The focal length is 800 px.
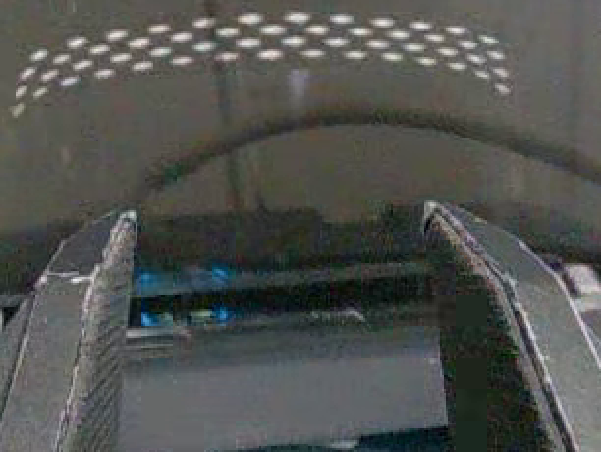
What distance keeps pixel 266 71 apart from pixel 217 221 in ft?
0.291

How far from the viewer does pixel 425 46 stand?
0.442m

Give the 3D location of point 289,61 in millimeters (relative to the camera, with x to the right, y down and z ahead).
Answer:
(-6, -87, 423)

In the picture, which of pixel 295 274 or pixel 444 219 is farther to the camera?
pixel 295 274

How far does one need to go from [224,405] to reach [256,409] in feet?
0.062

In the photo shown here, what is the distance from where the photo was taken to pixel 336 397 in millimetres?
472

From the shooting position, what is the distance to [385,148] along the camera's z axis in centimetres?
46.2

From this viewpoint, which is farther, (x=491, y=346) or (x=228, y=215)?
(x=228, y=215)

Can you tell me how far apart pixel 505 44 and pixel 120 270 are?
398 millimetres

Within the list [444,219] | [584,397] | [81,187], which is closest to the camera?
[584,397]

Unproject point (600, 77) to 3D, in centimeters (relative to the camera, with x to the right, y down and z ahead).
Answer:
(16.8, -8.6, 47.8)

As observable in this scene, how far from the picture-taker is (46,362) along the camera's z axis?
0.076m

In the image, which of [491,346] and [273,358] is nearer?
[491,346]

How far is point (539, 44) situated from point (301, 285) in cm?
18.8

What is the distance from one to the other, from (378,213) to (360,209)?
0.037ft

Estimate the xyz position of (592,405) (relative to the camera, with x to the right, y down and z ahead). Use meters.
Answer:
(0.025, 0.016, 0.077)

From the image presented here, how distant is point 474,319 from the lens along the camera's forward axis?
0.094 m

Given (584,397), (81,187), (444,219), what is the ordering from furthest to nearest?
(81,187) > (444,219) > (584,397)

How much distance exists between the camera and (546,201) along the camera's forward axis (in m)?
0.497

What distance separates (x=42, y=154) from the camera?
401 millimetres

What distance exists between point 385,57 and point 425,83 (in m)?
0.029

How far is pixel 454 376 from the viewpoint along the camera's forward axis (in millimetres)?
99

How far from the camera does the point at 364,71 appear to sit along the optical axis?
1.440ft
